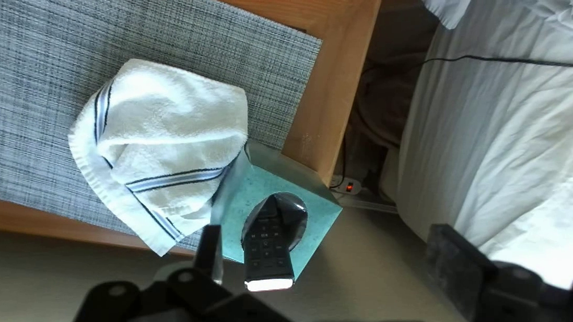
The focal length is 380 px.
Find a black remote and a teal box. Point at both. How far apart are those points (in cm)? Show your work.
Black remote: at (268, 247), depth ≈ 40.9 cm
Teal box: at (317, 219), depth ≈ 41.7 cm
Difference in the image plane ≈ 6.1 cm
Depth difference = 41.7 − 40.9 = 0.8 cm
Total distance = √(difference in the image plane² + depth difference²) = √(6.1² + 0.8²) = 6.2 cm
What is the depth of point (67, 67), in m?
0.471
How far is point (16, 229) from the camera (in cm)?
54.4
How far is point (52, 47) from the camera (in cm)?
46.2
